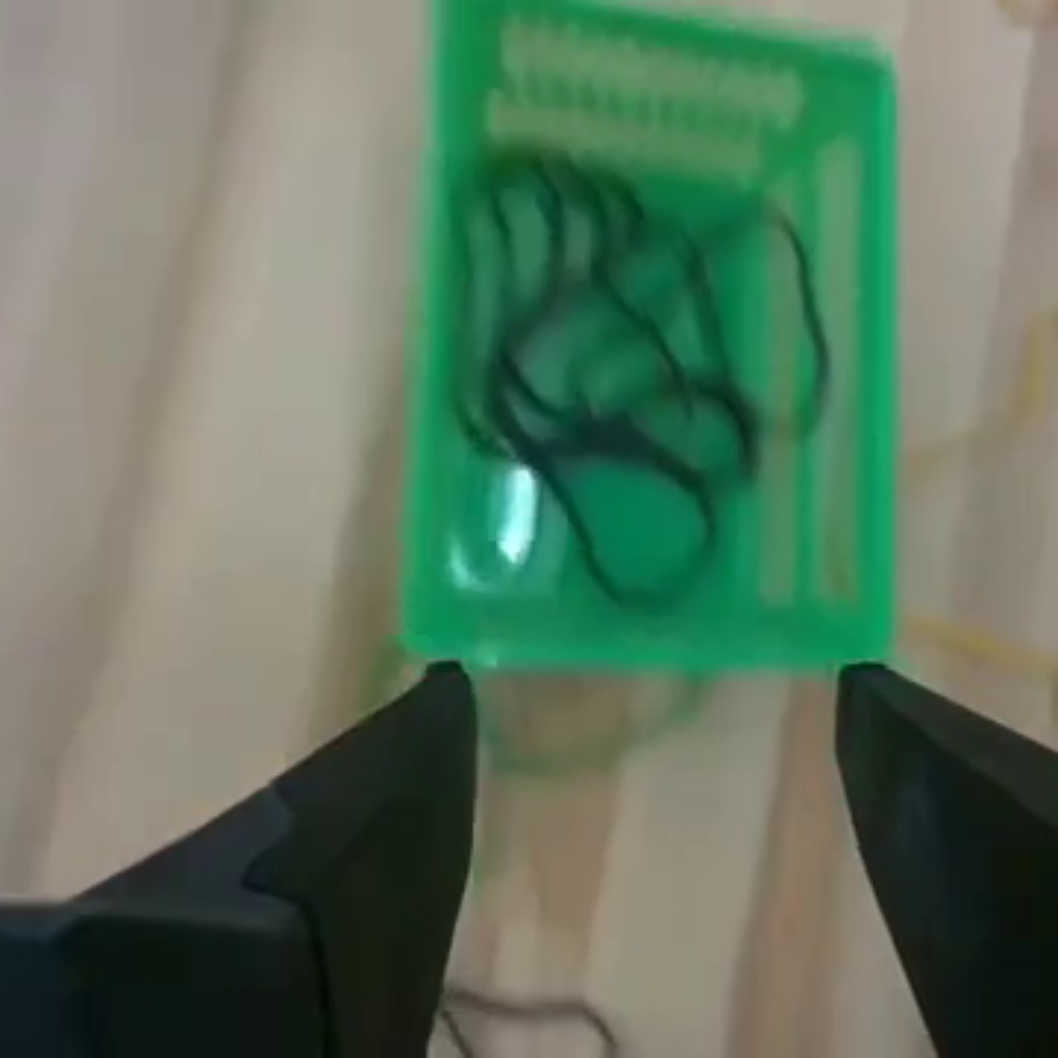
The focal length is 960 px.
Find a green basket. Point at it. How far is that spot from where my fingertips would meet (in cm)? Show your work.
Where the fingertips would meet: at (664, 704), depth ~ 11.0 cm
Green basket: at (733, 113), depth ~ 24.6 cm
Forward = object depth - fingertip depth = 24.6 - 11.0 = 13.6 cm
Right of the fingertips ~ 3.1 cm
Down from the fingertips ~ -12.9 cm
Straight-line distance = sqrt(forward**2 + right**2 + down**2) = sqrt(13.6**2 + 3.1**2 + (-12.9)**2) = 19.0 cm
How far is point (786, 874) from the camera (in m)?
0.27
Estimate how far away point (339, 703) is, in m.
0.24
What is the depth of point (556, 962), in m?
0.25
